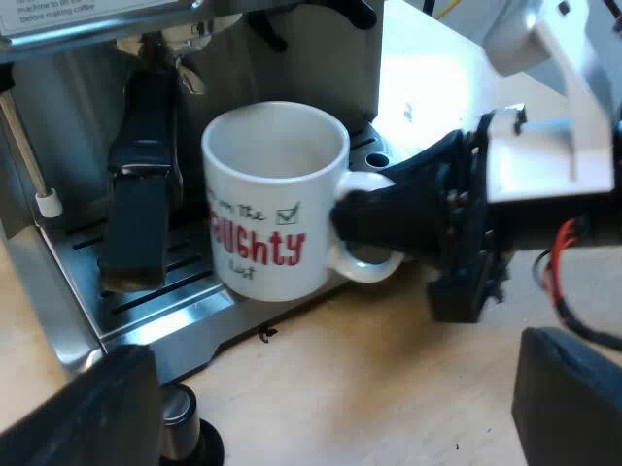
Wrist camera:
**Please report the distance between the lens and the black-knobbed tamper at (181,432). (in cm)**
29.6 cm

**Which has the larger depth value, the spot at (290,377) or the white mug at (275,199)?**
the spot at (290,377)

**Is the thin steam wand at (27,146) nearer than 70 cm to the camera or not? (yes/no)**
yes

**I'm wondering how far the thin steam wand at (27,146) is from the white mug at (275,199). (in cm)**
14.8 cm

**Looking at this photo, what's the depth of the spot at (212,272)? (in cm)**
37.7 cm

**Checking: how far is the spot at (175,367) from my camera right now? (in cm)**
36.1 cm

